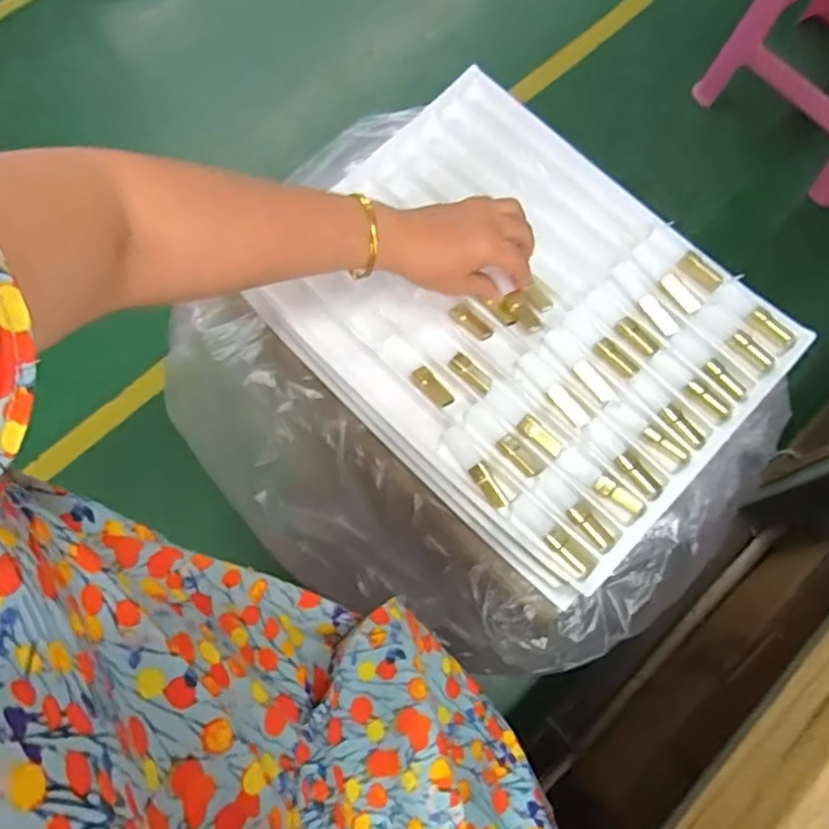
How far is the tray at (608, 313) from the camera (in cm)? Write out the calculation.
Opposite edges: (345, 172), (695, 476)
Real size ≈ 40.7 cm
Size in pixels = √((695 - 345)² + (476 - 172)²) = 464 px
Focal length ≈ 630 px
Distance = focal length · real size / size in pixels = 630 · 40.7 / 464 = 55.3 cm
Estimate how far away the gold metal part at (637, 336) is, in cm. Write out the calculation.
Opposite edges: (618, 321), (656, 353)
Real size ≈ 4.1 cm
Size in pixels = √((656 - 618)² + (353 - 321)²) = 50 px
Distance = focal length · real size / size in pixels = 630 · 4.1 / 50 = 51.7 cm
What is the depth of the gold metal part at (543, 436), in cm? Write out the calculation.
Opposite edges: (520, 420), (559, 453)
Real size ≈ 4.1 cm
Size in pixels = √((559 - 520)² + (453 - 420)²) = 51 px
Distance = focal length · real size / size in pixels = 630 · 4.1 / 51 = 50.6 cm
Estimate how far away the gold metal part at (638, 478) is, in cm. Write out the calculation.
Opposite edges: (620, 454), (657, 497)
Real size ≈ 4.4 cm
Size in pixels = √((657 - 620)² + (497 - 454)²) = 57 px
Distance = focal length · real size / size in pixels = 630 · 4.4 / 57 = 48.6 cm
